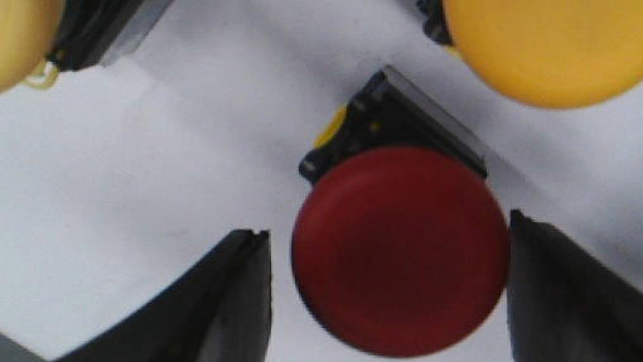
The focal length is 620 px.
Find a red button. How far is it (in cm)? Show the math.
Pixel: (400, 237)
Edge pixels: (293, 251), (507, 251)
Size in pixels = 507 - 293 = 214 px
Actual size: about 3.8 cm
Distance from the camera = focal length * actual size / size in pixels = 620 * 3.8 / 214 = 11.0 cm
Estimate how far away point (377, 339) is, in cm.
11.0
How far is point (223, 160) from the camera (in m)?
0.182
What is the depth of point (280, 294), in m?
0.193
